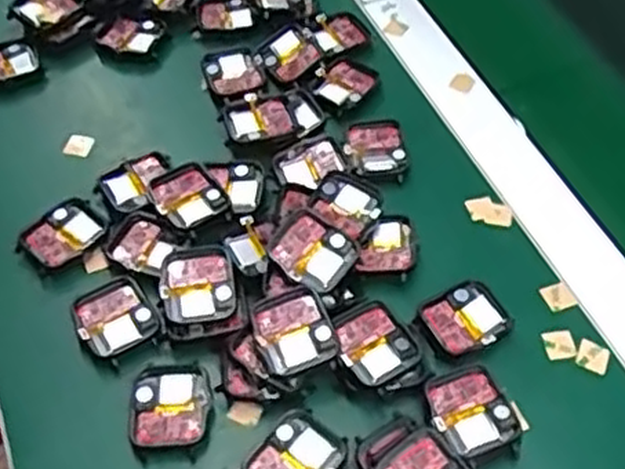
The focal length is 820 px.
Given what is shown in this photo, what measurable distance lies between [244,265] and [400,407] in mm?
115

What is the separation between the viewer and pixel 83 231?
47.1 cm

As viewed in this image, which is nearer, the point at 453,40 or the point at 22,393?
the point at 22,393

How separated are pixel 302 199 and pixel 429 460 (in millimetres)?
168

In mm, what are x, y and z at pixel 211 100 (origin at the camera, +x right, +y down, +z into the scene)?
(-64, -86, 522)

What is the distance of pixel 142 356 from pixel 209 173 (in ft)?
0.392

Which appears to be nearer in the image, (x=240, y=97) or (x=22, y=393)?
(x=22, y=393)

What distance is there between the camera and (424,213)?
473 millimetres

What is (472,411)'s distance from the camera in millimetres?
390

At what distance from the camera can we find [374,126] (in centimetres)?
50.6

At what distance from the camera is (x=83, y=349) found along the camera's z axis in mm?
424

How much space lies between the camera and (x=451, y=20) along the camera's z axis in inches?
23.12

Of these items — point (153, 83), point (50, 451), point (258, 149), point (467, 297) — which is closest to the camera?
point (50, 451)

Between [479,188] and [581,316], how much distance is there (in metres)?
0.098

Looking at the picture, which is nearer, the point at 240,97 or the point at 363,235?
the point at 363,235

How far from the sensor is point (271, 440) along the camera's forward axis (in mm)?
390

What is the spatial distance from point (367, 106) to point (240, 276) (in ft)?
0.484

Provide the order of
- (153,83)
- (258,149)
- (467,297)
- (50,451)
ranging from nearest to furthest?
(50,451) < (467,297) < (258,149) < (153,83)

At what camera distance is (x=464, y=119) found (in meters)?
0.527

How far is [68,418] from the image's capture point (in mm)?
408

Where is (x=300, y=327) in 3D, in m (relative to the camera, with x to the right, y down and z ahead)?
(-0.006, 0.046, 0.404)

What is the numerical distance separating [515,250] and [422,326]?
0.078m

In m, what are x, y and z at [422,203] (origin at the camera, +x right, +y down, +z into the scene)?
(0.065, -0.018, 0.477)
